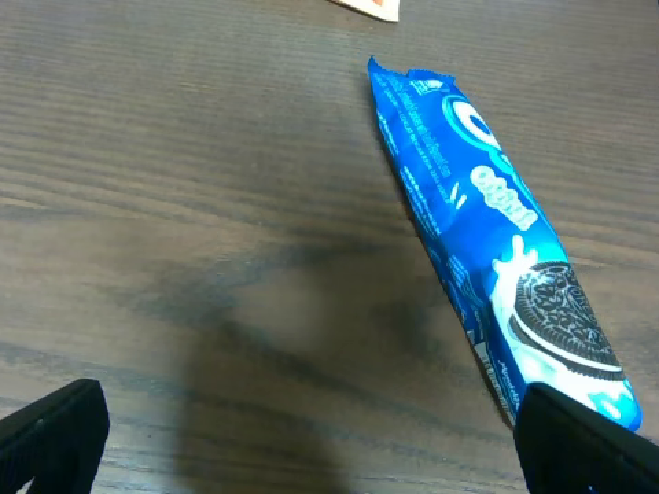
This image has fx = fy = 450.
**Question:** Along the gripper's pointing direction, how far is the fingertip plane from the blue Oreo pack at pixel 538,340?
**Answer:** 5.5 cm

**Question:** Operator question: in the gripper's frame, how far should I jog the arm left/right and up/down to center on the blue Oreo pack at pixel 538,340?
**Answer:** right 8.2 cm and down 2.6 cm

